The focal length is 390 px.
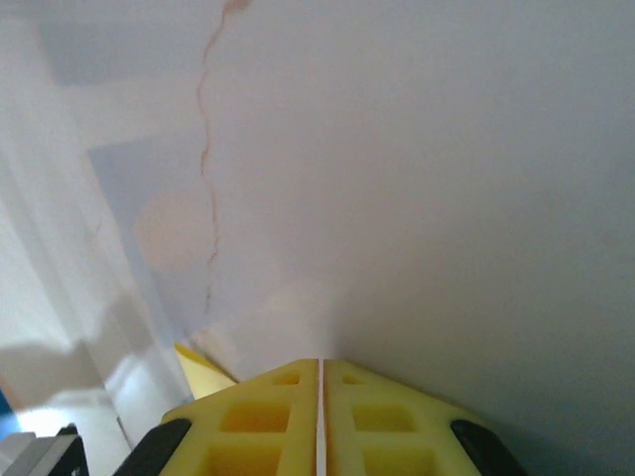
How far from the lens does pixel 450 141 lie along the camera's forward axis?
53 mm

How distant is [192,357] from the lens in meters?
0.176

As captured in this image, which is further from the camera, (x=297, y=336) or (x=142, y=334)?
(x=142, y=334)

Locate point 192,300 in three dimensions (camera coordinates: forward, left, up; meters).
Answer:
(0.156, 0.049, -0.025)

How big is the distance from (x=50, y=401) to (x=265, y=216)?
2.557 feet

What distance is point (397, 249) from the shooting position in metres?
0.068

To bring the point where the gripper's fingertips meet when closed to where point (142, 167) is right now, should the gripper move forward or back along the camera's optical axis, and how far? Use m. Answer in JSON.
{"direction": "forward", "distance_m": 0.049}

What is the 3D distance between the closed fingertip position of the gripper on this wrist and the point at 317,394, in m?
0.020

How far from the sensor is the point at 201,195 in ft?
0.378

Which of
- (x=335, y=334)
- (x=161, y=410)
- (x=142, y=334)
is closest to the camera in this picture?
(x=335, y=334)

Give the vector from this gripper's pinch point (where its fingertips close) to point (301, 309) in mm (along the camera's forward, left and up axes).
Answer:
(5, 5, 16)

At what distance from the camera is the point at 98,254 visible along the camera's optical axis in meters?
0.268

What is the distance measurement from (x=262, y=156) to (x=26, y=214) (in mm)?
666

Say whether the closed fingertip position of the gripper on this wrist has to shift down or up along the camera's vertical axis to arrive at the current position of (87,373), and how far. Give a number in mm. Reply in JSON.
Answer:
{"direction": "down", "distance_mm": 213}

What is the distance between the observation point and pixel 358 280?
0.078 meters

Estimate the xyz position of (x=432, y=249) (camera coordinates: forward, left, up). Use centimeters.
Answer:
(6.2, -1.9, -0.2)

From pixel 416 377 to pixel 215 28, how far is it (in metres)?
0.082

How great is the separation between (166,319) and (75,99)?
0.365 feet

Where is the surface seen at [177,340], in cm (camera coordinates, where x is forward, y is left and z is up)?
(19.8, 7.1, -5.2)

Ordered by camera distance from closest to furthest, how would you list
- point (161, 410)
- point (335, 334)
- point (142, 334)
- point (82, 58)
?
1. point (335, 334)
2. point (82, 58)
3. point (142, 334)
4. point (161, 410)

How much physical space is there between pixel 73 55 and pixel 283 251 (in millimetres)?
129

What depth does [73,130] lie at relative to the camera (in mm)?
194

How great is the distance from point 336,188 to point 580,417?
0.169ft

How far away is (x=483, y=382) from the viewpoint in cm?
6.5

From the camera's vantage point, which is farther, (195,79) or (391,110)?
(195,79)

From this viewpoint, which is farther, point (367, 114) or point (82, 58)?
point (82, 58)

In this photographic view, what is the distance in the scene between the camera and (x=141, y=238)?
0.578ft
